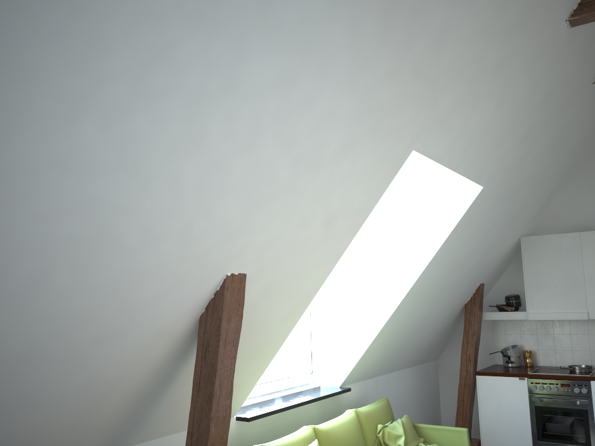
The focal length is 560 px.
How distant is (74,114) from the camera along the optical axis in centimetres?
171

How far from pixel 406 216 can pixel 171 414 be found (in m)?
2.58

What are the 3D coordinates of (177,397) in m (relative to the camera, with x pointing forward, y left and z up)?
(3.17, 0.67, -0.98)

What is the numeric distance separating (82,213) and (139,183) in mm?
224

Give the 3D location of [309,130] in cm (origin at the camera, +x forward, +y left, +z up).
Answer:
(253, -5, 42)

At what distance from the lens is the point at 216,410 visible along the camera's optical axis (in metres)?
2.75

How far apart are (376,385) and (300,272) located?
2.82 meters

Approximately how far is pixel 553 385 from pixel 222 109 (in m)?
4.96

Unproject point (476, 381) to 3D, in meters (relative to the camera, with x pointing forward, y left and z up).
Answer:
(6.04, -1.93, -1.71)

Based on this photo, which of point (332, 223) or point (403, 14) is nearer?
point (403, 14)

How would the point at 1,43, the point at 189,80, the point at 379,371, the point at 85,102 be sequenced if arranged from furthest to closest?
the point at 379,371, the point at 189,80, the point at 85,102, the point at 1,43

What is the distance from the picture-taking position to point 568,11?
3.61 metres

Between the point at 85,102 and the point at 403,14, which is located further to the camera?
the point at 403,14

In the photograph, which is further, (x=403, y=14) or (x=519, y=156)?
(x=519, y=156)

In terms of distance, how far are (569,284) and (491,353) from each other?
134 centimetres

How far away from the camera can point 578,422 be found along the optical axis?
17.9 ft

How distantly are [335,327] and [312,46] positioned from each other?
10.9 ft

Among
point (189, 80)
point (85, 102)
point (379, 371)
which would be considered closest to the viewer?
point (85, 102)

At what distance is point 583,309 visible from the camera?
19.0 ft

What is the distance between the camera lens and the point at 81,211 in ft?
6.38

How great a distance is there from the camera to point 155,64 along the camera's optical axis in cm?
180

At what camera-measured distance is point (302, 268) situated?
128 inches

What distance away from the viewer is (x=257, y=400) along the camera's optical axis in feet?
14.4
